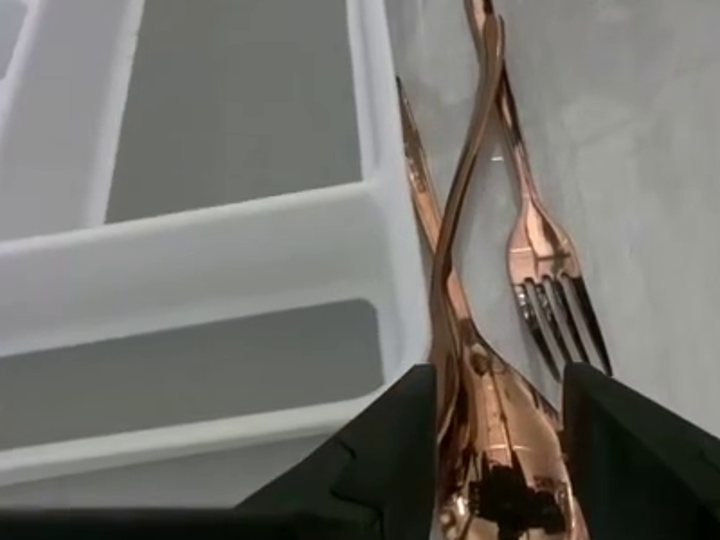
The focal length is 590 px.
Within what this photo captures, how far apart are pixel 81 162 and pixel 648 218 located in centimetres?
20.5

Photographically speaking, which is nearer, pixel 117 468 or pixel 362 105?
pixel 117 468

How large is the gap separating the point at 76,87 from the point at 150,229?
10.6 centimetres

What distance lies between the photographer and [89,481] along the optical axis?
0.179m

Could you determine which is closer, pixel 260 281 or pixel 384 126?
pixel 384 126

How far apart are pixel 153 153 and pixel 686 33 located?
0.221 m

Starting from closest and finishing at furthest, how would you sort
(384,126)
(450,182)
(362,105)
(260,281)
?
(384,126) → (260,281) → (450,182) → (362,105)

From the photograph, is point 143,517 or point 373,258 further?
point 373,258

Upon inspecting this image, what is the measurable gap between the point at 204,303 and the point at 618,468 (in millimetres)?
145

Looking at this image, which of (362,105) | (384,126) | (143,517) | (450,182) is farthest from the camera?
(362,105)

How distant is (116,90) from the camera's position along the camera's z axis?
262 mm

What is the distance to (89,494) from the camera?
0.177 metres

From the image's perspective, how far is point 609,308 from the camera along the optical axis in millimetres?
174

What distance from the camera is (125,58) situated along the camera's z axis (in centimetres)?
27.3

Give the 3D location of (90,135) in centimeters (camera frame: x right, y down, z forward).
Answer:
(-10.1, -5.1, 24.1)

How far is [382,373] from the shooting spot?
6.93 inches

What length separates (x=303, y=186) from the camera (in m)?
0.220

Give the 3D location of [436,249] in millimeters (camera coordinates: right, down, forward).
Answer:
(25, -7, 190)

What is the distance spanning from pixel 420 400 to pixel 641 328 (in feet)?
0.367

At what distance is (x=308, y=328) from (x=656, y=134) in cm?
14.4

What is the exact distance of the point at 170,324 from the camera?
0.198 m

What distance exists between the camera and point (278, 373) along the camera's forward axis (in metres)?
0.183

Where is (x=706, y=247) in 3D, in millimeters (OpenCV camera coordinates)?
(113, -8, 177)
